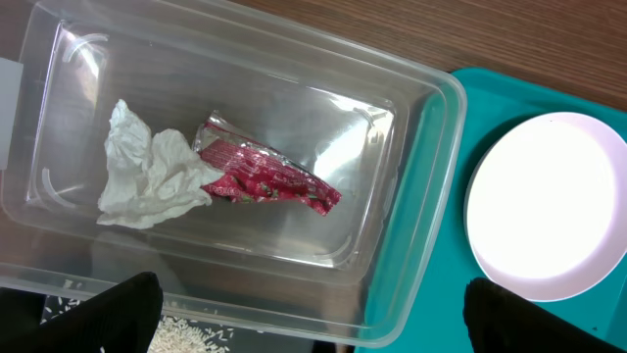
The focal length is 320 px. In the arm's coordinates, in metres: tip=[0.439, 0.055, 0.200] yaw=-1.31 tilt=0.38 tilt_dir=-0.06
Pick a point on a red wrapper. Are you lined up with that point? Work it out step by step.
Red wrapper: at (265, 177)
Where the gripper would land: (287, 198)
Gap right in the picture ≈ -0.018 m
Gap up in the picture ≈ 0.018 m
Picture right, in the arm's axes = (cos(yaw), sin(yaw)) = (cos(-1.31), sin(-1.31)) = (0.258, -0.966)
Picture up, in the arm's axes = (-sin(yaw), cos(yaw)) = (0.966, 0.258)
Move = gap right × picture right + gap up × picture up = -0.018 × (0.258, -0.966) + 0.018 × (0.966, 0.258) = (0.013, 0.022) m
Target = tip + move = (0.439, 0.055) + (0.013, 0.022) = (0.452, 0.077) m
Distance to move = √(0.013² + 0.022²) = 0.026 m
Lined up (within 0.02 m)? 0.026 ≥ 0.02, so no
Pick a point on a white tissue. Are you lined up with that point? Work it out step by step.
White tissue: at (160, 173)
Where the gripper would land: (287, 198)
Gap right in the picture ≈ -0.095 m
Gap up in the picture ≈ 0.022 m
Picture right, in the arm's axes = (cos(yaw), sin(yaw)) = (cos(-1.31), sin(-1.31)) = (0.258, -0.966)
Picture up, in the arm's axes = (-sin(yaw), cos(yaw)) = (0.966, 0.258)
Move = gap right × picture right + gap up × picture up = -0.095 × (0.258, -0.966) + 0.022 × (0.966, 0.258) = (-0.003, 0.097) m
Target = tip + move = (0.439, 0.055) + (-0.003, 0.097) = (0.436, 0.152) m
Distance to move = √((-0.003)² + 0.097²) = 0.097 m
Lined up (within 0.02 m)? 0.097 ≥ 0.02, so no
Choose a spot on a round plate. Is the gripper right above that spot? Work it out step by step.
Round plate: at (545, 212)
Where the gripper would land: (287, 198)
Gap right in the picture ≈ 0.263 m
Gap up in the picture ≈ -0.020 m
Picture right, in the arm's axes = (cos(yaw), sin(yaw)) = (cos(-1.31), sin(-1.31)) = (0.258, -0.966)
Picture up, in the arm's axes = (-sin(yaw), cos(yaw)) = (0.966, 0.258)
Move = gap right × picture right + gap up × picture up = 0.263 × (0.258, -0.966) + (-0.020) × (0.966, 0.258) = (0.049, -0.259) m
Target = tip + move = (0.439, 0.055) + (0.049, -0.259) = (0.488, -0.204) m
Distance to move = √(0.049² + (-0.259)²) = 0.264 m
Lined up (within 0.02 m)? 0.264 ≥ 0.02, so no
